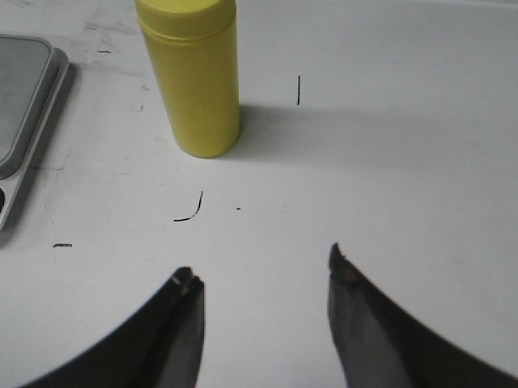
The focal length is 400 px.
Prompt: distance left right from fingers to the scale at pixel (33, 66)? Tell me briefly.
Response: Roughly 0.207 meters left for the scale at pixel (33, 66).

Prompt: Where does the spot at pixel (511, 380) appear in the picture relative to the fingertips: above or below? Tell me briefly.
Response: In the picture, the spot at pixel (511, 380) is below the fingertips.

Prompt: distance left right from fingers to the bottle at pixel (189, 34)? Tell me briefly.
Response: Roughly 0.044 meters left for the bottle at pixel (189, 34).

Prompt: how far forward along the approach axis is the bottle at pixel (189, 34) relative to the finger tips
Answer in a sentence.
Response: I'd say 0.158 meters.

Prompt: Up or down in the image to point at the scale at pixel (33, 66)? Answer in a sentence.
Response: Head up to aim at the scale at pixel (33, 66).

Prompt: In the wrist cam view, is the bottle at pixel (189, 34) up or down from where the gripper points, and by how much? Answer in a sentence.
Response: That's 0.071 meters up, gripper frame.

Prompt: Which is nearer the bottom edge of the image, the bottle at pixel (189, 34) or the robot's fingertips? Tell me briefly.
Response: The robot's fingertips are closer to the bottom edge than the bottle at pixel (189, 34).

